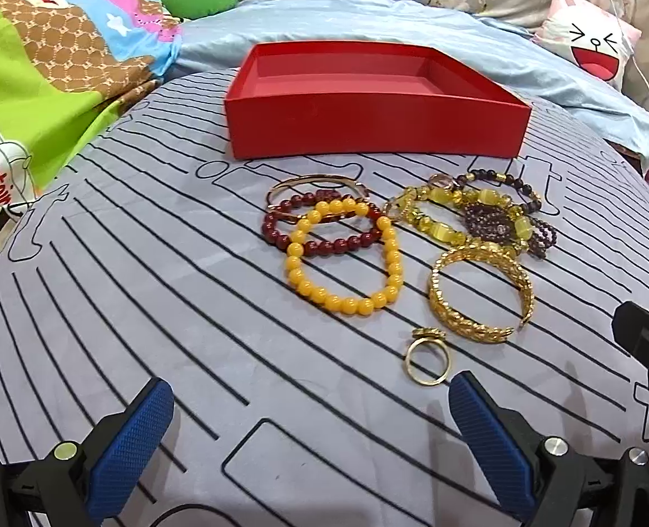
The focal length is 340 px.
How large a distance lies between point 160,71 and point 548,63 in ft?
2.783

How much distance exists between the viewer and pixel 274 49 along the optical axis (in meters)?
0.382

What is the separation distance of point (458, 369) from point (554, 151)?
289mm

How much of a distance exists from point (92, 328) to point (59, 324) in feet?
0.083

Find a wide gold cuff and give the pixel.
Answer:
[480,294]

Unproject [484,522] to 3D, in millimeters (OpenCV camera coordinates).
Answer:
(60, 93, 88)

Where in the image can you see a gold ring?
(425,358)

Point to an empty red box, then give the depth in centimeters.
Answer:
(374, 125), 23.8 centimeters

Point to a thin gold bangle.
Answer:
[313,186]

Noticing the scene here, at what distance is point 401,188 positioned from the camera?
22.2cm

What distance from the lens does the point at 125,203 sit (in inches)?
8.38

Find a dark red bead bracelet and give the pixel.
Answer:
(324, 228)

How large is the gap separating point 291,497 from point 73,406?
4.14 inches

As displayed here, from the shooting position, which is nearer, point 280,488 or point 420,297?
point 280,488

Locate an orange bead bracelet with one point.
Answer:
[343,255]

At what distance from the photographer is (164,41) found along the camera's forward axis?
500 millimetres

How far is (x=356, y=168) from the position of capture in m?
0.237

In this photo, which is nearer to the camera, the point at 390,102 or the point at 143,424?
the point at 143,424

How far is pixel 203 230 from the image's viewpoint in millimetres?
193

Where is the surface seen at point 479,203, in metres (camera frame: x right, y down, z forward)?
(0.097, -0.038, 0.197)

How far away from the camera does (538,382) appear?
0.419 feet

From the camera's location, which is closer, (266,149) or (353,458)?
(353,458)

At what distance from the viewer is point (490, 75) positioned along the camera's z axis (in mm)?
510
